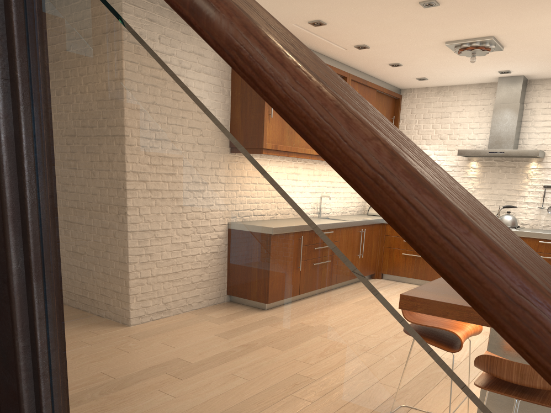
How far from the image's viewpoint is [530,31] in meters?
4.71

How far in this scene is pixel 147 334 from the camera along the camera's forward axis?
581 millimetres

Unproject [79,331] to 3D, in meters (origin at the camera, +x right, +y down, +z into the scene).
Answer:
(-0.28, 0.18, 0.67)

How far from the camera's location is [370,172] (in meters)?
0.35

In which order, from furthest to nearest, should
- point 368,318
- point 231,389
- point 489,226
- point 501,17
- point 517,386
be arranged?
point 501,17
point 517,386
point 231,389
point 368,318
point 489,226

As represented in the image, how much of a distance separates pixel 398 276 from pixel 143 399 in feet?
22.6

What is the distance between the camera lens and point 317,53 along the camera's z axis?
19.0 ft

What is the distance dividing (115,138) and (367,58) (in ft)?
18.9

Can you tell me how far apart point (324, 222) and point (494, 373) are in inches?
164

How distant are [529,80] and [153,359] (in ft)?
23.7

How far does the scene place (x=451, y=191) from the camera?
1.19ft

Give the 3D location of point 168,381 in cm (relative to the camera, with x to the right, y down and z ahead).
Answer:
(-13, 21, 56)

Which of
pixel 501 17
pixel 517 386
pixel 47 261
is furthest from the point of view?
pixel 501 17

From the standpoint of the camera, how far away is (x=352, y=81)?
21.3 ft

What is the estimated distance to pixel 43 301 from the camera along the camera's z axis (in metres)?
0.73

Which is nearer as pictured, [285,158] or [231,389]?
[231,389]

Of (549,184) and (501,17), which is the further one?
(549,184)

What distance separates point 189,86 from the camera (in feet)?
15.9

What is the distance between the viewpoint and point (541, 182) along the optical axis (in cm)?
654

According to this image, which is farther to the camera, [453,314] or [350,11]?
[350,11]

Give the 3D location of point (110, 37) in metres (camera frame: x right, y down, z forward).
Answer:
(-0.19, -0.19, 0.60)

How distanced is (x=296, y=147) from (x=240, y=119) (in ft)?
2.32

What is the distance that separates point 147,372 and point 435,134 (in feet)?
24.1
